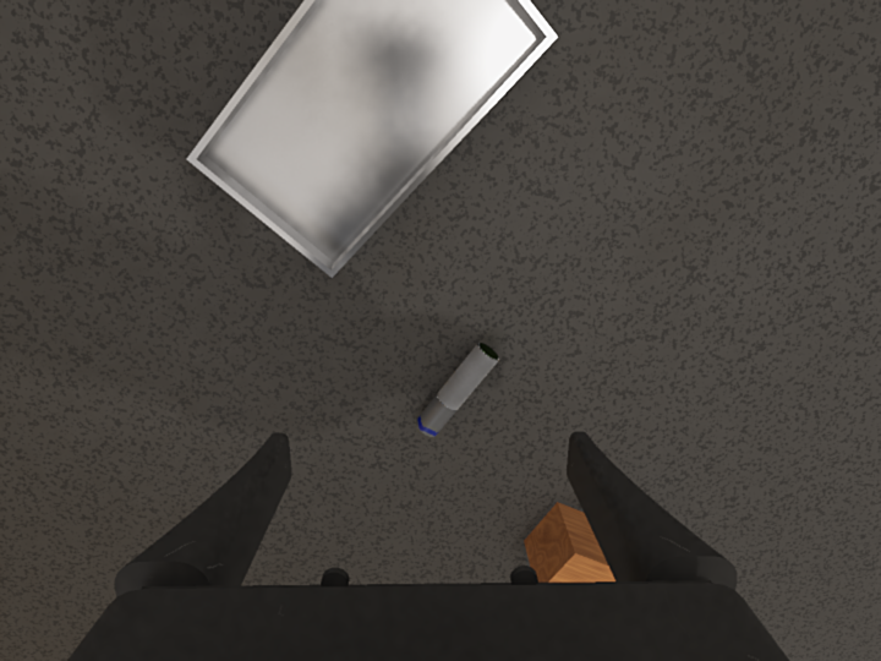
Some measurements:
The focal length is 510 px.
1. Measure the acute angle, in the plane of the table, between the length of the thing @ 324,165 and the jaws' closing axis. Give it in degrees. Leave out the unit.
46
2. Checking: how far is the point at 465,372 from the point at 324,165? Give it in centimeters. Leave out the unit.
9.0
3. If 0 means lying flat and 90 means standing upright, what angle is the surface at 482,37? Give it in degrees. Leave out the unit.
0
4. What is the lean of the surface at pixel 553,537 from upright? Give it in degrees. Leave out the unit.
0
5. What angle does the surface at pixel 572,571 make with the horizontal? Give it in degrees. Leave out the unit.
0
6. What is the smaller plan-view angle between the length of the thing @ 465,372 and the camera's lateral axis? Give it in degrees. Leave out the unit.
55
